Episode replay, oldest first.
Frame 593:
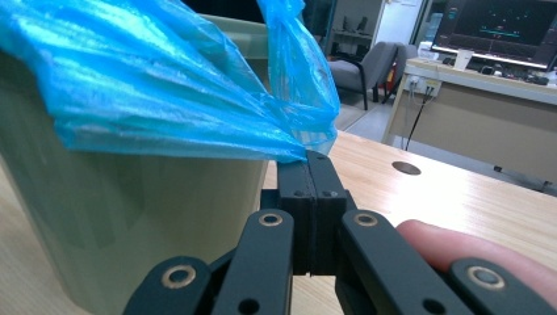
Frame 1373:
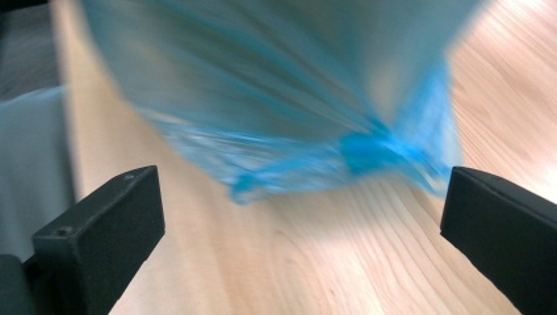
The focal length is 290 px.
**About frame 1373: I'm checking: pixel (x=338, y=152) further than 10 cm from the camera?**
Yes.

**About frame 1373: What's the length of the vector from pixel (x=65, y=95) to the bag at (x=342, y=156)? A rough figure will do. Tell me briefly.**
Somewhere around 36 cm.

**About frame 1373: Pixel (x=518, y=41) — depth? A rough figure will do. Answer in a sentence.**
It's about 31 cm away.

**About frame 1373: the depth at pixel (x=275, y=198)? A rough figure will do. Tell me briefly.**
About 22 cm.

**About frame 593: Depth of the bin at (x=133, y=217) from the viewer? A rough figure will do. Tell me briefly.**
Approximately 15 cm.

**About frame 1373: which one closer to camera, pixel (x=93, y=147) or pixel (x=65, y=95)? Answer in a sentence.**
Pretty sure it's pixel (x=93, y=147).

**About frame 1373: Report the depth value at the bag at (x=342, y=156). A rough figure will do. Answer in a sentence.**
I'd say 23 cm.

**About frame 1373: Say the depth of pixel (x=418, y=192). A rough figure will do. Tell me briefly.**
About 23 cm.

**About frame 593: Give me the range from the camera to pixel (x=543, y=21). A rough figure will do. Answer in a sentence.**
Pixel (x=543, y=21) sits about 153 cm away.

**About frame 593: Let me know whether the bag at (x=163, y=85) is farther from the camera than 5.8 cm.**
Yes.

